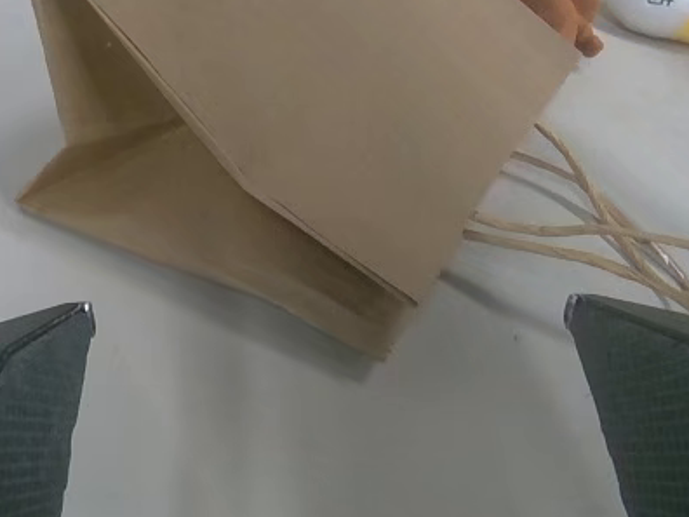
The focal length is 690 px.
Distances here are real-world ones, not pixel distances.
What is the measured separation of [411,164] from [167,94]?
7.9 cm

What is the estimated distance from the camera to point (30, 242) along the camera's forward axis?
0.22 meters

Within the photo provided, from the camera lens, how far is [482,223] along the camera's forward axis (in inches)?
10.85

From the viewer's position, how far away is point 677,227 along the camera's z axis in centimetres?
29.9

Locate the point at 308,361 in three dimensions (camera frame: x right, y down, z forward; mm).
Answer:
(-11, 31, 204)

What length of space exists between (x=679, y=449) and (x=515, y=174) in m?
0.24

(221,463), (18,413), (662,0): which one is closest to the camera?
(18,413)

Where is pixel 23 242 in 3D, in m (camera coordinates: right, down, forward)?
(-0.107, -0.005, 0.219)

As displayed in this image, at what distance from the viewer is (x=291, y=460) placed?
17.9cm

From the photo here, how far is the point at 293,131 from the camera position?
20.3 cm

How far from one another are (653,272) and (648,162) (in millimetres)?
86

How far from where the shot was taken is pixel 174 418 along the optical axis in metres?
0.18

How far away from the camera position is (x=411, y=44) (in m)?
0.26

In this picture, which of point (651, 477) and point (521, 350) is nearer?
point (651, 477)

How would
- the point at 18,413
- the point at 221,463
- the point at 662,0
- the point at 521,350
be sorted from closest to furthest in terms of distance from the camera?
the point at 18,413
the point at 221,463
the point at 521,350
the point at 662,0

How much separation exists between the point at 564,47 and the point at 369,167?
0.535 feet

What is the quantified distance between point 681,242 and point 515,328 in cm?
9.8

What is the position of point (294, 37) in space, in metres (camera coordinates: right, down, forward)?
(-0.017, -0.072, 0.226)

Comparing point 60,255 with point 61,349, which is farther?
point 60,255

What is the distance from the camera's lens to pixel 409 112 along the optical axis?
0.24 m

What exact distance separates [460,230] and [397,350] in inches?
1.64

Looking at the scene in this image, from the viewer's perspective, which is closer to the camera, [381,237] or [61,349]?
[61,349]

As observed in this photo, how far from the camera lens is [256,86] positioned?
8.04 inches
